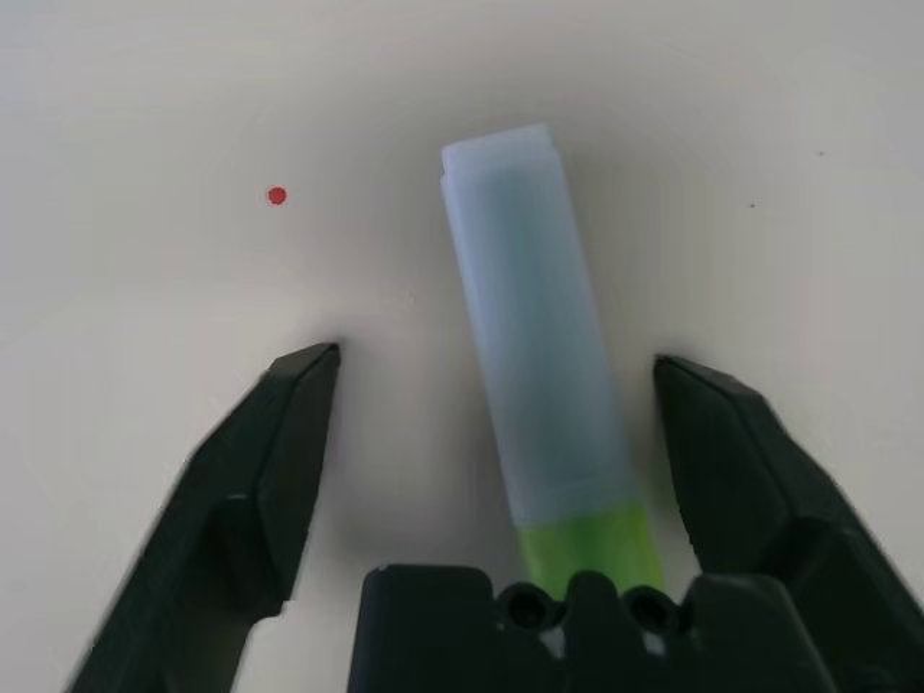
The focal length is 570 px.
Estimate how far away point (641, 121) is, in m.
0.12
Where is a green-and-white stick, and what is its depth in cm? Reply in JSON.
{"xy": [542, 361], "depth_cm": 11.0}
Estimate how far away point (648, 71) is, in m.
0.12
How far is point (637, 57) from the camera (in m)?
0.12
